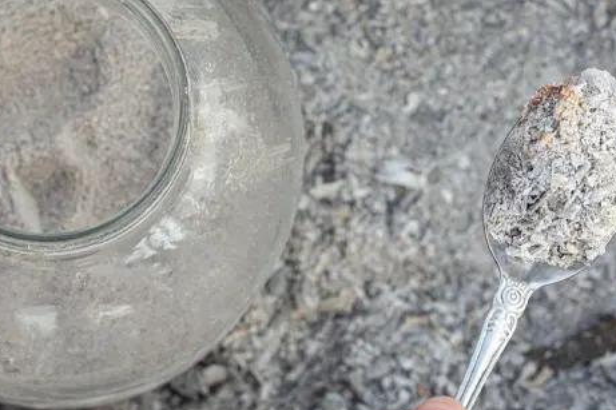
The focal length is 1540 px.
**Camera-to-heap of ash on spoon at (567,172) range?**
474 mm

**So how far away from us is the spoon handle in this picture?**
501 mm

